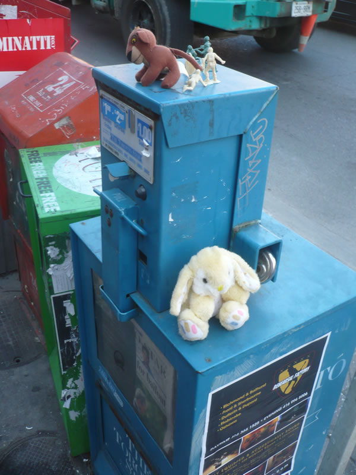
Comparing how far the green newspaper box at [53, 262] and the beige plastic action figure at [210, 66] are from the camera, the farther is the green newspaper box.
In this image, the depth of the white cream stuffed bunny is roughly 1.4 m.
